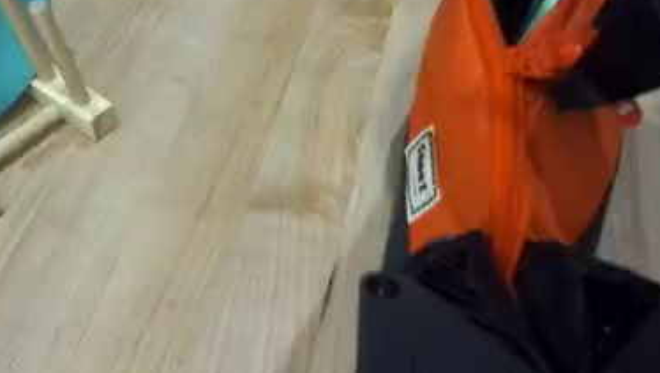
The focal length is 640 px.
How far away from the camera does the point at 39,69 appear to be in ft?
1.024

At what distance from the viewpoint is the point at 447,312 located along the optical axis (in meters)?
0.133

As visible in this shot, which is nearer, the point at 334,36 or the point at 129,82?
the point at 129,82

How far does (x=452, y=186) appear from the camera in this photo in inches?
8.81

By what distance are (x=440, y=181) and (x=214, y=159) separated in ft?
0.413

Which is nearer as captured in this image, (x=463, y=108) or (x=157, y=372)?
(x=463, y=108)

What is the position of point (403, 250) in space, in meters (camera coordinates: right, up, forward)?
(0.031, -0.027, 0.273)

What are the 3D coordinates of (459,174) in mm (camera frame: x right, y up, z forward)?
(45, 4, 222)

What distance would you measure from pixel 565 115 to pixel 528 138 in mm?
21

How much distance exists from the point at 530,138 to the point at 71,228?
0.199 m

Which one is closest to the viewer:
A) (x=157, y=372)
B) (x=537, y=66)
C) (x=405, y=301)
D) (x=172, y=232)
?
(x=405, y=301)

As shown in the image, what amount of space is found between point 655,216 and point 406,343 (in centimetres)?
22.0

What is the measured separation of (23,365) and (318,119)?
0.565 feet

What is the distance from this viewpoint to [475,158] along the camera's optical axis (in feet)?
0.706

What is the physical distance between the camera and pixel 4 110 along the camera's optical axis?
12.45 inches

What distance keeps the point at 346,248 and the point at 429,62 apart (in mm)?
87

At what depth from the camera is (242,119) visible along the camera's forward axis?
1.077 ft

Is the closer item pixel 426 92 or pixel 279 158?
pixel 426 92

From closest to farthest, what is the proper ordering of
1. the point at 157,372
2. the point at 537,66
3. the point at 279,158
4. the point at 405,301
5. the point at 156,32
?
the point at 405,301
the point at 537,66
the point at 157,372
the point at 279,158
the point at 156,32

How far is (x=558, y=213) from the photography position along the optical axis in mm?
222

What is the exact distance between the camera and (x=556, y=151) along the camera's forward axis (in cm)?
22.0

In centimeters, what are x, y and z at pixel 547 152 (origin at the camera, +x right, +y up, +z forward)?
(7.4, 1.1, 21.6)

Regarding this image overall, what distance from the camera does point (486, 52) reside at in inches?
8.65
